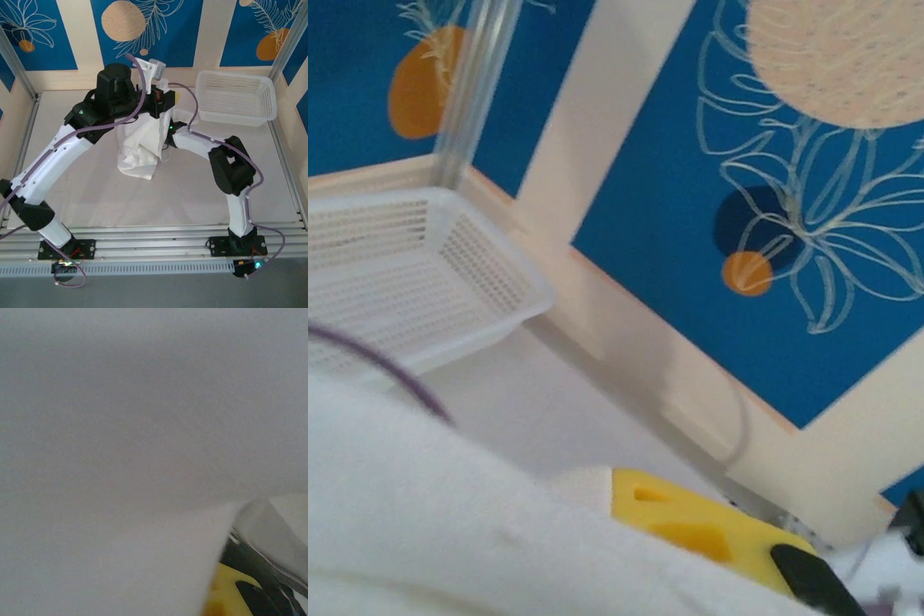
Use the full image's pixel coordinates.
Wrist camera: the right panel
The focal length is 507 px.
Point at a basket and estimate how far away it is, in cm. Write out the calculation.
Position in the image: (359, 269)
Opposite edges: (364, 196), (378, 347)
Apparent size = √((378 - 364)² + (347 - 196)²) = 152 px
Actual size ≈ 19.7 cm
Distance = focal length · actual size / apparent size = 507 · 19.7 / 152 = 65.7 cm
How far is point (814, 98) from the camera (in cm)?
52.3
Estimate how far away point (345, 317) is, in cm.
62.8
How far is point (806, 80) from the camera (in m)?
0.520
